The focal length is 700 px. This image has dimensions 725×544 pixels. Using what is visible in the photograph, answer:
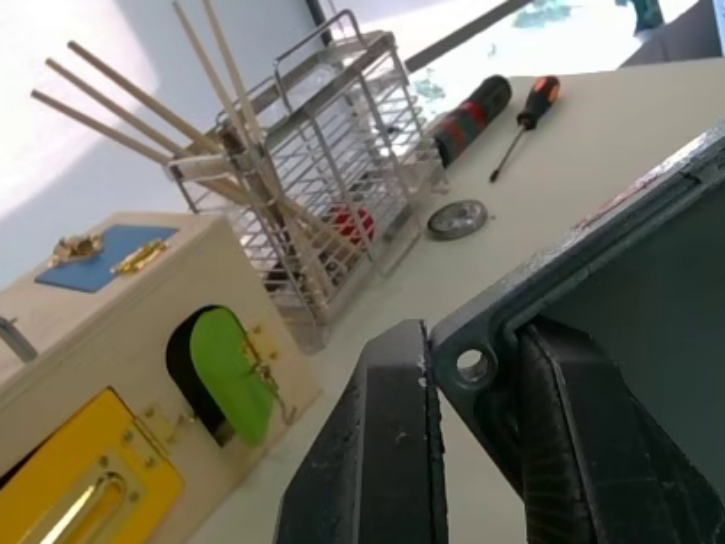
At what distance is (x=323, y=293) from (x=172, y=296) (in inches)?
5.29

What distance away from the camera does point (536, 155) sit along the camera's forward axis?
2.040ft

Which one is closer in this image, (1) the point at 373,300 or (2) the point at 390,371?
(2) the point at 390,371

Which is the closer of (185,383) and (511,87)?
(185,383)

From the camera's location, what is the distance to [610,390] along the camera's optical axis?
7.6 centimetres

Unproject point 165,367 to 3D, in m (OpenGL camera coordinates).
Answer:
(-0.096, -0.047, -0.350)

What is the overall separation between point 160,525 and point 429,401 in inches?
12.59

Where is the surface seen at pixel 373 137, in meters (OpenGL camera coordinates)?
(0.009, 0.102, -0.529)

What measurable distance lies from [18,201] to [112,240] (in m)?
0.366

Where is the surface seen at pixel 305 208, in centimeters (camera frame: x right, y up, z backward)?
(-3.6, 4.2, -46.2)

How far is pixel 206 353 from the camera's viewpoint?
0.357 m

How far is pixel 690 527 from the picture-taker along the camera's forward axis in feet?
0.199

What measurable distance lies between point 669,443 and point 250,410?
329 millimetres

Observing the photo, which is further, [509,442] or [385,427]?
[509,442]

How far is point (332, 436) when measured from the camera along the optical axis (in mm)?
77

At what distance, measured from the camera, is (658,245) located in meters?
0.101

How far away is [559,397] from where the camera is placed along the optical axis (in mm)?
75

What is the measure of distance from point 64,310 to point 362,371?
0.987ft

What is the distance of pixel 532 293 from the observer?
0.094 m

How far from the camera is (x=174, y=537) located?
370mm

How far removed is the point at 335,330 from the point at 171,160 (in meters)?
0.156

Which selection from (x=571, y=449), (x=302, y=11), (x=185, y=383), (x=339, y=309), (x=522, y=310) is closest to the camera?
(x=571, y=449)

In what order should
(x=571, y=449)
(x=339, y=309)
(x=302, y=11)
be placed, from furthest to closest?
1. (x=302, y=11)
2. (x=339, y=309)
3. (x=571, y=449)
